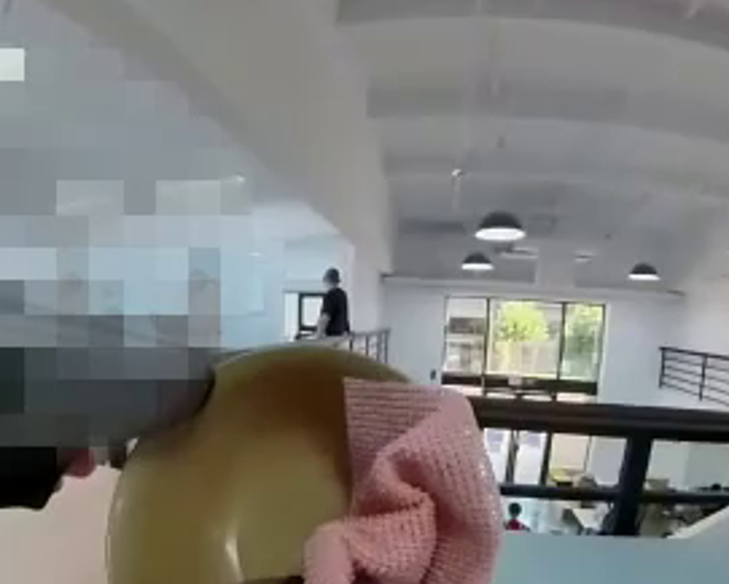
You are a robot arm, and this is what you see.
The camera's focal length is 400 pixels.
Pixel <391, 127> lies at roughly 524.0 cm from the camera.
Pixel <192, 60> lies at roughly 153.2 cm from the camera.
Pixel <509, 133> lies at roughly 516.9 cm from the camera.
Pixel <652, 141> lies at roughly 476.8 cm from the camera.
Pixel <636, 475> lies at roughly 90.2 cm from the camera.
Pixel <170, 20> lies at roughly 133.8 cm from the camera.
